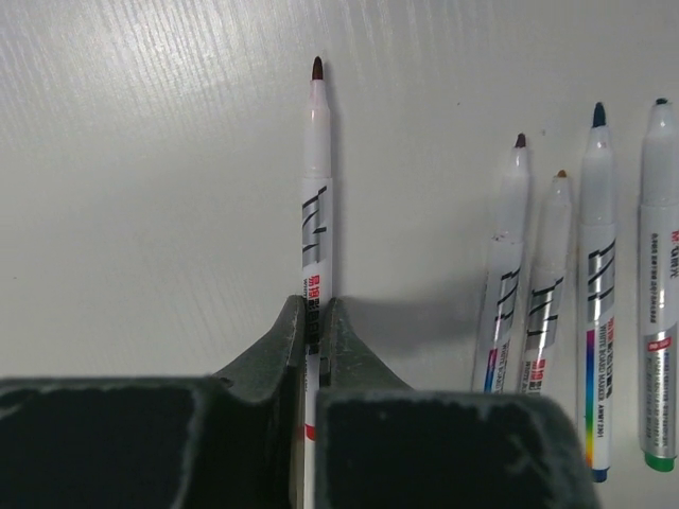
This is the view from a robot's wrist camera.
Q: What's the as-the-crow-flies distance from the point at (x=516, y=116) to the point at (x=647, y=63) in cm? Round it. Return JSON.
A: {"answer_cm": 4}
Q: The point at (x=462, y=292) to the point at (x=515, y=98), how far in cm? Round it. Return JSON.
A: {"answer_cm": 6}
Q: What is the depth value of the point at (x=329, y=132) in cm? Round it. Return JSON.
A: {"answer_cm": 13}
Q: Determine whether the point at (x=647, y=63) is positioned at a distance of less than 8 cm from the camera. Return JSON.
A: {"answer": false}
Q: Determine whether the point at (x=245, y=27) is located at a distance greater than 5 cm from the camera. Return JSON.
A: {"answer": true}
Q: Range to the point at (x=515, y=98) in cm? Round it. Return JSON.
A: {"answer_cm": 12}
Q: What margin of depth does the point at (x=462, y=292) have over the point at (x=530, y=87) in cm? Round it. Return JSON.
A: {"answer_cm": 2}
Q: Straight-line distance, the point at (x=329, y=132) to the point at (x=245, y=27) in cm? Round it. Return JSON.
A: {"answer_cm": 4}
